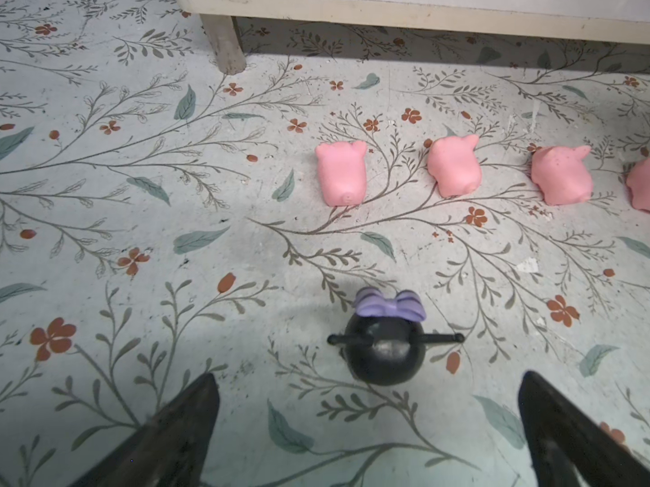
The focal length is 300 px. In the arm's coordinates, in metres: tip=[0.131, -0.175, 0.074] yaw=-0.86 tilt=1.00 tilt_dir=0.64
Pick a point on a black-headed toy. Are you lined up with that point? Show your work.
Black-headed toy: at (384, 353)
Where the gripper would land, going straight down: (350, 398)
Offset right in the image: about 0.010 m
Offset up in the image: about 0.014 m
Image right, in the arm's axes = (cos(yaw), sin(yaw)) = (cos(-0.86), sin(-0.86)) = (0.652, -0.758)
Image up, in the arm's axes = (-sin(yaw), cos(yaw)) = (0.758, 0.652)
Move = offset right * image right + offset up * image up = 0.010 * (0.652, -0.758) + 0.014 * (0.758, 0.652) = (0.017, 0.002) m
Target = tip + move = (0.131, -0.175) + (0.017, 0.002) = (0.148, -0.173) m
Distance to move = sqrt(0.017^2 + 0.002^2) = 0.017 m
Lined up (within 0.02 m)? 0.017 < 0.02, so yes
